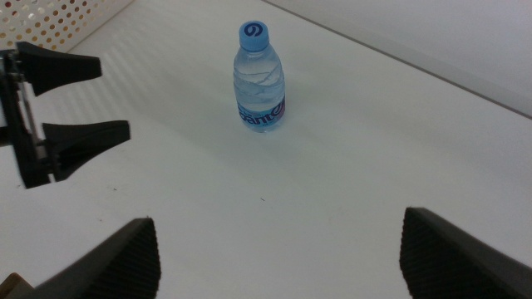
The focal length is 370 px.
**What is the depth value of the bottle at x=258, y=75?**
Depth: 17.5 in.

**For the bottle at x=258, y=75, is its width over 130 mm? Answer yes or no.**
no

